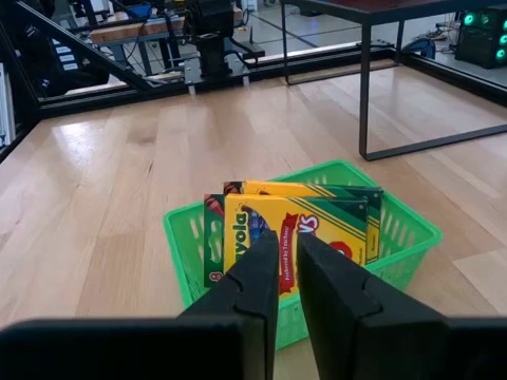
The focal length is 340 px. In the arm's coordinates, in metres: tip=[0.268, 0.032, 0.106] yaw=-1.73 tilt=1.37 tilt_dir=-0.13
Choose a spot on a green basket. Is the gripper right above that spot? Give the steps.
Green basket: pixel (409, 233)
Spot straight below the gripper: below the picture
Gap right in the picture ~ 0.076 m
Gap up in the picture ~ 0.088 m
Picture right, in the arm's axes = (cos(yaw), sin(yaw)) = (cos(-1.73), sin(-1.73)) = (-0.159, -0.987)
Picture up, in the arm's axes = (-sin(yaw), cos(yaw)) = (0.987, -0.159)
Move = gap right * picture right + gap up * picture up = 0.076 * (-0.159, -0.987) + 0.088 * (0.987, -0.159) = (0.075, -0.089) m
Target = tip + move = (0.268, 0.032) + (0.075, -0.089) = (0.343, -0.057) m
Length of the move = sqrt(0.075**2 + (-0.089)**2) = 0.116 m
Lined up (within 0.02 m)? 0.116 >= 0.02, so no
